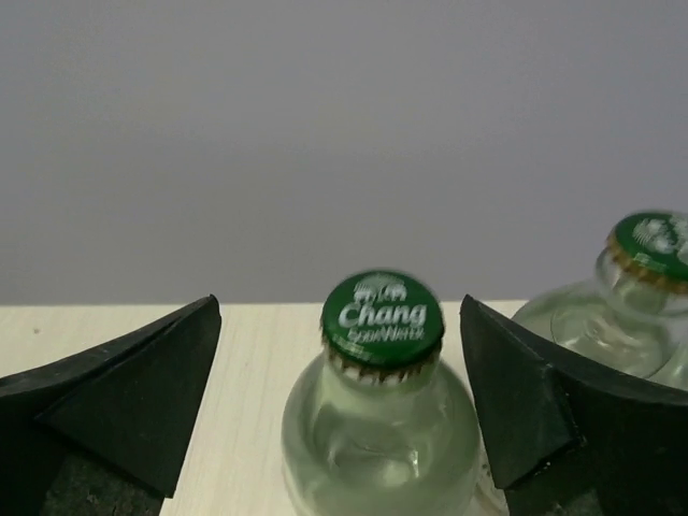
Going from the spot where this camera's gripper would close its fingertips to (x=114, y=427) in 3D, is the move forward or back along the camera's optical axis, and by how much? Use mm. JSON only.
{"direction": "back", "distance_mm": 63}

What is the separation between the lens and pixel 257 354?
278 mm

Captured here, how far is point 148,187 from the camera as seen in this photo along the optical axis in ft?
0.877

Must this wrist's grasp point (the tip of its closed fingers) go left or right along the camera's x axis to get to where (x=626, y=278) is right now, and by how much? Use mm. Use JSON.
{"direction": "right", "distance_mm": 79}

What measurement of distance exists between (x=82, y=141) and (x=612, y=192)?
0.325m

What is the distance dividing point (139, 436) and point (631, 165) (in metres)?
0.281

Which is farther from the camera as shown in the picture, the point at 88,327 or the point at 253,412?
the point at 88,327

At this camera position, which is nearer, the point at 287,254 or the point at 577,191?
the point at 577,191

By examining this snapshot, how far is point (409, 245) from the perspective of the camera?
288 millimetres

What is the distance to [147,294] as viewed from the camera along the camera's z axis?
0.330 m

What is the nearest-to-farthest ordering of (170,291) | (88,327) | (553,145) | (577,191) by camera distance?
(553,145), (577,191), (88,327), (170,291)

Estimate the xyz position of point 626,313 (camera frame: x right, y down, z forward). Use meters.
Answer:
(0.076, 0.016, 0.117)

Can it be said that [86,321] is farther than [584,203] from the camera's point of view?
Yes

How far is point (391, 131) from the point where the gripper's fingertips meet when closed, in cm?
12.6

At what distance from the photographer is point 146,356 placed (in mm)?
99

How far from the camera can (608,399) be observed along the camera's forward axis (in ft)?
0.201

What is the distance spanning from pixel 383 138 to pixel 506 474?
182 mm

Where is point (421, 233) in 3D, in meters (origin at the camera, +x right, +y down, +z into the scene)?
(0.046, -0.015, 0.281)

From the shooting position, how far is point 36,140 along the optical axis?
0.814 feet

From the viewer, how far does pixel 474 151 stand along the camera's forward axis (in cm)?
24.3

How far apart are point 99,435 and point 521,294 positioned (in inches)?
11.38

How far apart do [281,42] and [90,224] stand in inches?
7.35

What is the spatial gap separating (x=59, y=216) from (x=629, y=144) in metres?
0.365

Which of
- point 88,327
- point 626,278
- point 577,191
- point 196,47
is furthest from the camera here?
point 88,327

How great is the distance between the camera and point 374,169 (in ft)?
0.823

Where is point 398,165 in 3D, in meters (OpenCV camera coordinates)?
(0.027, -0.054, 0.248)

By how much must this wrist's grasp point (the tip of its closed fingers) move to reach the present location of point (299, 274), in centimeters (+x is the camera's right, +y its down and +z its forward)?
(-3.4, -0.5, 16.1)
